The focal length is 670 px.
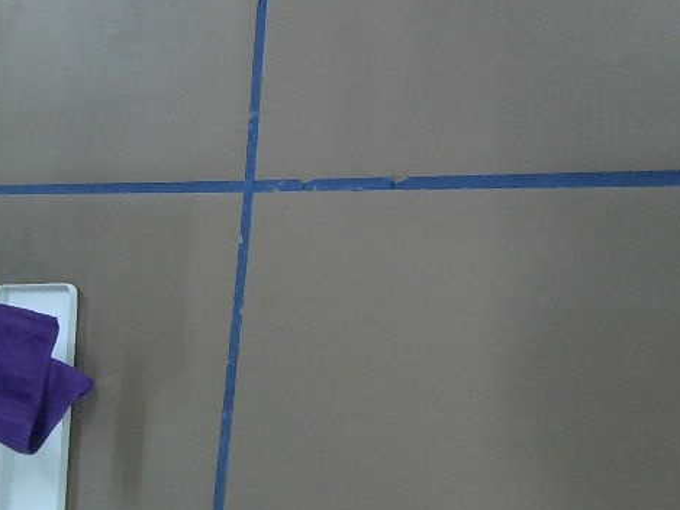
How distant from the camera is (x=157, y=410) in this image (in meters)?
0.572

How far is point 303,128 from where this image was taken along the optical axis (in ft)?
1.759

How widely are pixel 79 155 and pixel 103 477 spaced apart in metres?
0.301

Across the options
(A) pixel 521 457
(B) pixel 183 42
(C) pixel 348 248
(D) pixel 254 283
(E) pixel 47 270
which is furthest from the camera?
(E) pixel 47 270

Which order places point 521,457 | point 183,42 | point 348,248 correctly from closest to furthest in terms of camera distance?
point 521,457 < point 348,248 < point 183,42

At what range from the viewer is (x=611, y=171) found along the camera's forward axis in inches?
17.03

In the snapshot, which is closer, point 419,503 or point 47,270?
point 419,503

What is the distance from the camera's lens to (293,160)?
21.16 inches

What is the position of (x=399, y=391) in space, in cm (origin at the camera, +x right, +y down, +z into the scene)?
(4.2, 9.7, 48.0)

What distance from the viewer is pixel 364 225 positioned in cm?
50.4

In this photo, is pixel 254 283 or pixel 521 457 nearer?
pixel 521 457

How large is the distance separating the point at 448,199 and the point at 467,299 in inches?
2.83

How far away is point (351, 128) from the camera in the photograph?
517 millimetres

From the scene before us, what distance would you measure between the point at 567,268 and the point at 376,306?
135 millimetres

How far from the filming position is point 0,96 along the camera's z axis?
0.708 m

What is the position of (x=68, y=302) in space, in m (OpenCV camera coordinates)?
(-0.256, 0.044, 0.627)

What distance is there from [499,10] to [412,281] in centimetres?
20.3

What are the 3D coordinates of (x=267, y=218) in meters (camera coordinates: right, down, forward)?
(-0.059, -0.030, 0.543)

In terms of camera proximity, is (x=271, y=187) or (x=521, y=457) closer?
(x=521, y=457)

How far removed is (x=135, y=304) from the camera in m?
0.595

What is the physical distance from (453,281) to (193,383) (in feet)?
0.774

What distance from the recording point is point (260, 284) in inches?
21.24

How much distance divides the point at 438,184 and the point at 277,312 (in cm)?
16.1
